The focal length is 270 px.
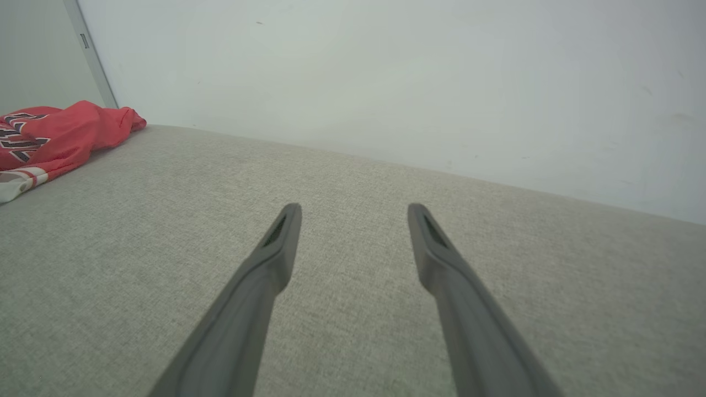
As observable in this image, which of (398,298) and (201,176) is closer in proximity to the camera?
(398,298)

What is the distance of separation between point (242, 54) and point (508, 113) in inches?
20.17

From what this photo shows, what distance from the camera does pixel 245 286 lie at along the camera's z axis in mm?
72

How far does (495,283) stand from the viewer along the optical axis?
0.539ft

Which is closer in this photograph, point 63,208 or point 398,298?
point 398,298

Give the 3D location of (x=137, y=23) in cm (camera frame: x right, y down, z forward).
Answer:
(-52.3, -42.0, 63.0)

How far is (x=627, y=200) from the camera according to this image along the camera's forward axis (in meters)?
0.388

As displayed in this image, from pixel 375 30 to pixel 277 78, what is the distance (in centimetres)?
22.2

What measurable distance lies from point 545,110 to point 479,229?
29.0cm

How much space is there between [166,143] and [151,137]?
61 mm

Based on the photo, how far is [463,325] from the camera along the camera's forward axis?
0.206 feet

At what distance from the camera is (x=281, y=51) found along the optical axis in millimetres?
508

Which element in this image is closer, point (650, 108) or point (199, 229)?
point (199, 229)

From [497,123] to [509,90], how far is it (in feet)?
0.165

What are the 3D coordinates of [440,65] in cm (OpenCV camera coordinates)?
(13.7, -20.0, 41.1)

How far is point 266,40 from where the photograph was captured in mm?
510

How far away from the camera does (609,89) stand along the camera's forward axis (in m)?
0.340

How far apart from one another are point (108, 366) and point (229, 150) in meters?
0.286

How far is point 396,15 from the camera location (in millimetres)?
403

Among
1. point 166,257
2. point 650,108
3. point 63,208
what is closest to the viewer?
point 166,257

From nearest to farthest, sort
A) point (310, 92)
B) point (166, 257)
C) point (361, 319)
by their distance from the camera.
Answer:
1. point (361, 319)
2. point (166, 257)
3. point (310, 92)

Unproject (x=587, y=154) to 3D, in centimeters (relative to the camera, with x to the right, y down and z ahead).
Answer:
(34.8, -6.1, 38.5)

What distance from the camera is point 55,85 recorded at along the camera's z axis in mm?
678
